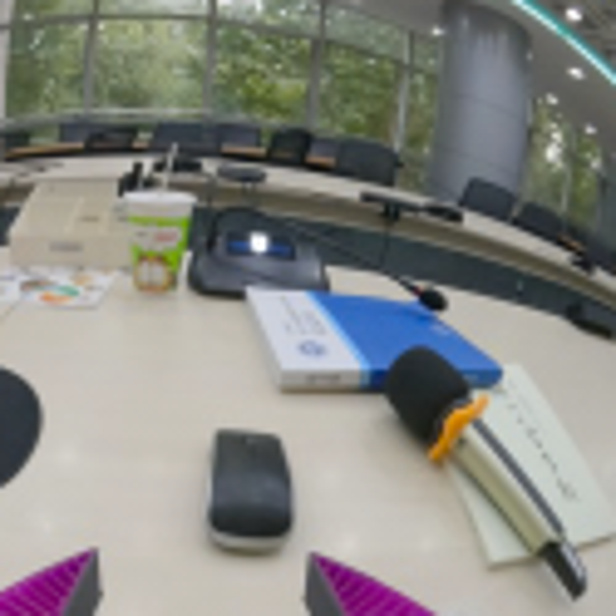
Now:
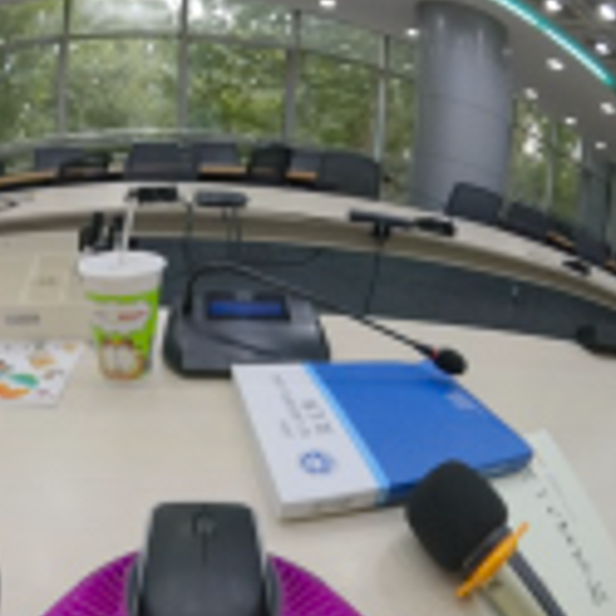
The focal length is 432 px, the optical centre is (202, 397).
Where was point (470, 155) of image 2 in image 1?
[487, 153]
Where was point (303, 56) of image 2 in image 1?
[328, 47]
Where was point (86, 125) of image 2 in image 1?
[110, 103]
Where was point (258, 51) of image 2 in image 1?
[285, 39]
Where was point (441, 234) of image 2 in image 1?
[447, 219]
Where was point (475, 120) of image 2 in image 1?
[493, 120]
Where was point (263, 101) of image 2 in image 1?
[288, 88]
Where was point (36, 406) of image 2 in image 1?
[79, 308]
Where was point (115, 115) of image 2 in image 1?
[140, 95]
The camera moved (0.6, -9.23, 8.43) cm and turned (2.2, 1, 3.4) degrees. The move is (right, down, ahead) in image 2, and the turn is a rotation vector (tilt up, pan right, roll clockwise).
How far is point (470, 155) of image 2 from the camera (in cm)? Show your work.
In image 1: (487, 153)
Lens distortion: too large to triangulate
Depth by eye ≈ 271.4 cm
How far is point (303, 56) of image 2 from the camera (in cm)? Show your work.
In image 1: (328, 47)
Lens distortion: too large to triangulate
Depth by eye ≈ 375.6 cm
